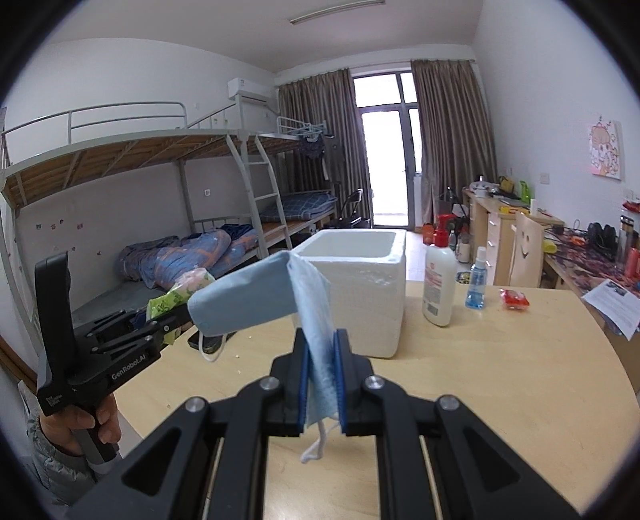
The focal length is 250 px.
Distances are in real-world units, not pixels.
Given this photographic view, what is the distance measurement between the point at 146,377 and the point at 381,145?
3.957m

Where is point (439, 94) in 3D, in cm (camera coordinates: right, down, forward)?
(168.3, -253.0, 248.4)

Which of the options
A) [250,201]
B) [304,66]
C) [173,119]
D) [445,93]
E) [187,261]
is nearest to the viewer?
[187,261]

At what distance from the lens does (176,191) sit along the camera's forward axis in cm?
223.4

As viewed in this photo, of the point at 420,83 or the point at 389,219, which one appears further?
the point at 389,219

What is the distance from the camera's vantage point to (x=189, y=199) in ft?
7.744

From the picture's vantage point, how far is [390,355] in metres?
0.353

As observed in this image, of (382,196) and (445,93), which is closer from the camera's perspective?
(445,93)

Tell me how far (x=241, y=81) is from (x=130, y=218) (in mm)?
2407

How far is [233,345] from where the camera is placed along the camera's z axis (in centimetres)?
43.3

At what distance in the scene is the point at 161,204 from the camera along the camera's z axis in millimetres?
2083

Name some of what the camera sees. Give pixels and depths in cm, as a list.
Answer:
- blue face mask [276,294]: 15.1 cm

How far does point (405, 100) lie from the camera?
290.2 centimetres

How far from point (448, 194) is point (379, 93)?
1943 mm

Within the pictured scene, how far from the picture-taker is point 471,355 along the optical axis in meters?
0.324

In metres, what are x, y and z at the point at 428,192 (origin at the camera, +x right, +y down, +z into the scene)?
(1.578, -1.164, 3.197)

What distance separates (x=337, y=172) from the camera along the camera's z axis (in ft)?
11.415

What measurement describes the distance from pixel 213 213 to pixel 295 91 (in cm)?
255.8
